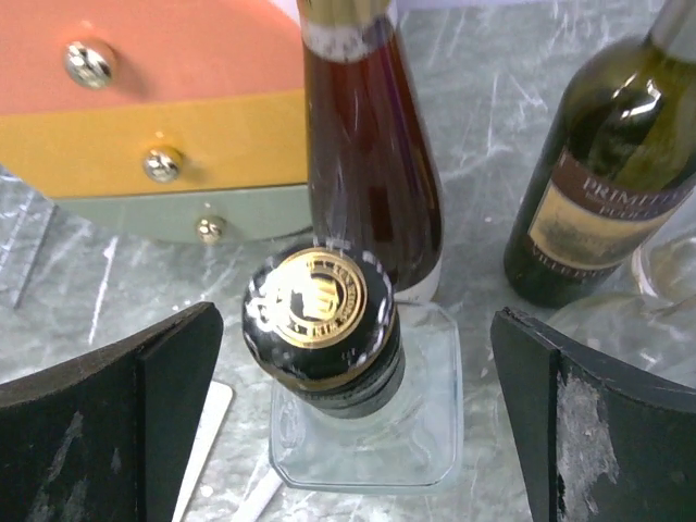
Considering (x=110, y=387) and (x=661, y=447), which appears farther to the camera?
(x=110, y=387)

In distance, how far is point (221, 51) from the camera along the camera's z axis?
22.7 centimetres

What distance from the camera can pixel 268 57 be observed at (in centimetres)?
23.0

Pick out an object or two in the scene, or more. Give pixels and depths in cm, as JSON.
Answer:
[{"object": "black-and-gold cap", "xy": [321, 310], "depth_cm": 10.3}]

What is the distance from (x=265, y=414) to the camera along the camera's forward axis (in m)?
0.352

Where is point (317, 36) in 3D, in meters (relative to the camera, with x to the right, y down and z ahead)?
(-0.009, -0.069, 0.146)

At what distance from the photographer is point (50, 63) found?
0.237 m

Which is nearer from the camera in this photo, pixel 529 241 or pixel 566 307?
pixel 529 241

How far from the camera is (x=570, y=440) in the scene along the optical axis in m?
0.090

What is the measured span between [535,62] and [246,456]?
0.446 m

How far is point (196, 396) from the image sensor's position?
0.436 feet

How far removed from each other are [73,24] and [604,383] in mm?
252

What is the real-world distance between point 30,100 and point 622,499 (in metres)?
0.309

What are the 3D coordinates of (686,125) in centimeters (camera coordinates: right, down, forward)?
(14.0, -5.6, 18.5)

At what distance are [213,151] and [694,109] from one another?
0.246 m

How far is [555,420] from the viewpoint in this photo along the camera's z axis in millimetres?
98

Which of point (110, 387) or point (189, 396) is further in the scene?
point (189, 396)

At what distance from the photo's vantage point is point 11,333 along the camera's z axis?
0.411 metres
